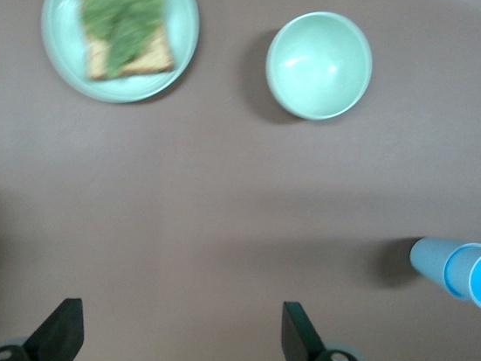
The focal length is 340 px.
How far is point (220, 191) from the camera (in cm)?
50.0
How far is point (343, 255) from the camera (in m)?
0.52
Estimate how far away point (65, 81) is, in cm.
47.4
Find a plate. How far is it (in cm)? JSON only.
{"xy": [63, 32], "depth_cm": 45.6}
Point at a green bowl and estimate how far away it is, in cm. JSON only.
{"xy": [319, 63], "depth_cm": 47.7}
